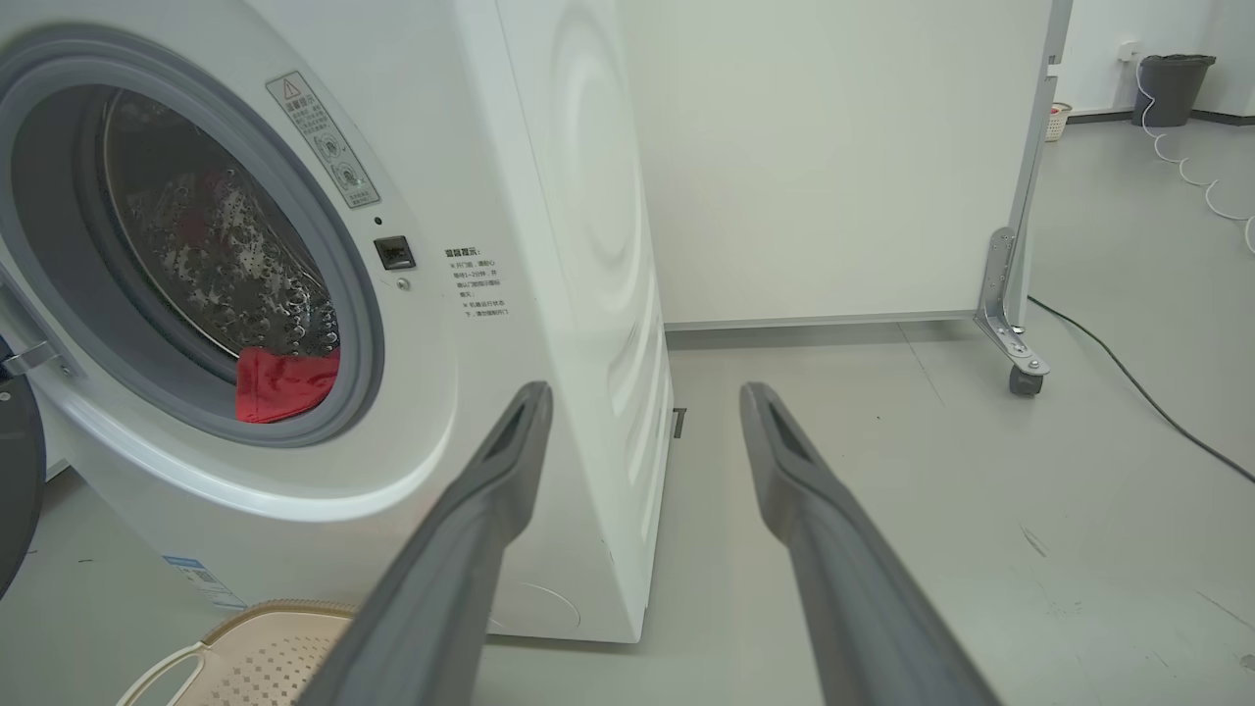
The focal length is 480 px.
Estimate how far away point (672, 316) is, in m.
0.963
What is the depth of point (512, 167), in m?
0.261
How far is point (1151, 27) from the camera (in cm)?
192.7
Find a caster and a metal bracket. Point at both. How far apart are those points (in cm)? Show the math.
Caster: at (1026, 383), depth ≈ 72.7 cm
Metal bracket: at (991, 315), depth ≈ 83.7 cm
Difference across the image ≈ 11.7 cm
Depth difference = 83.7 − 72.7 = 11.0 cm
Straight-line distance = √(difference across the image² + depth difference²) = √(11.7² + 11.0²) = 16.1 cm
